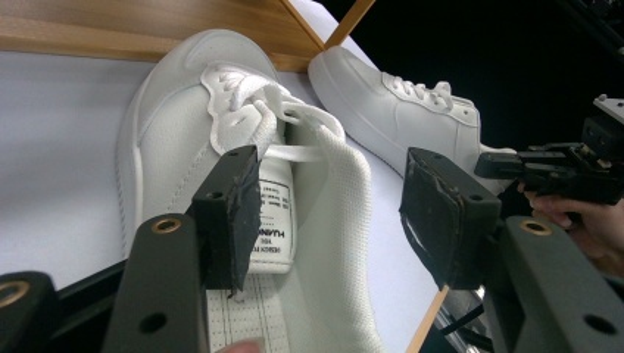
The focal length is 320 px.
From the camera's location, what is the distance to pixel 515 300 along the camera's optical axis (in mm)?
68

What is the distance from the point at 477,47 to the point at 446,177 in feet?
4.125

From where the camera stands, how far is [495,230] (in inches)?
3.03

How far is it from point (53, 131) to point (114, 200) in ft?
0.170

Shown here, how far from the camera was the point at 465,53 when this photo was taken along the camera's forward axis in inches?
44.95

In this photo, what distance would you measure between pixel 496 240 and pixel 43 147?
20.9cm

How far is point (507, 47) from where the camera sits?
3.553 ft

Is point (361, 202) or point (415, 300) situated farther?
point (415, 300)

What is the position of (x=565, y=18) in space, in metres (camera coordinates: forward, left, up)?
(0.995, -0.796, 0.497)

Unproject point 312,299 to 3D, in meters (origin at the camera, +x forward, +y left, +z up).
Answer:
(0.151, 0.000, -0.058)

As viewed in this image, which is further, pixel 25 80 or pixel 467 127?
pixel 467 127

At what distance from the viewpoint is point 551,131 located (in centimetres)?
106.3

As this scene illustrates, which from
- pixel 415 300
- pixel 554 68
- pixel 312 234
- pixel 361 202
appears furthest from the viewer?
pixel 554 68

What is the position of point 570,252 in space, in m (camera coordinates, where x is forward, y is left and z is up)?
(0.063, -0.051, -0.015)

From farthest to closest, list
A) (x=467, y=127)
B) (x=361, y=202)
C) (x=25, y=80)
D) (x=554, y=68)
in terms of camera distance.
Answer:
(x=554, y=68)
(x=467, y=127)
(x=25, y=80)
(x=361, y=202)

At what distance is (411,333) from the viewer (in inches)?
9.82

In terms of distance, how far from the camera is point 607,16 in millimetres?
948

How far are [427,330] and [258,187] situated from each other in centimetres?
23.1

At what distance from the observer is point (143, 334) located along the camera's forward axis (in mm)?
49

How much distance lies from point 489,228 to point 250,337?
0.120 meters

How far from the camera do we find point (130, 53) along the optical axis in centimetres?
23.7

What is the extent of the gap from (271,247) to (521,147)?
122.5 cm

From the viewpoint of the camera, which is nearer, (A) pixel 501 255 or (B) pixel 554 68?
(A) pixel 501 255
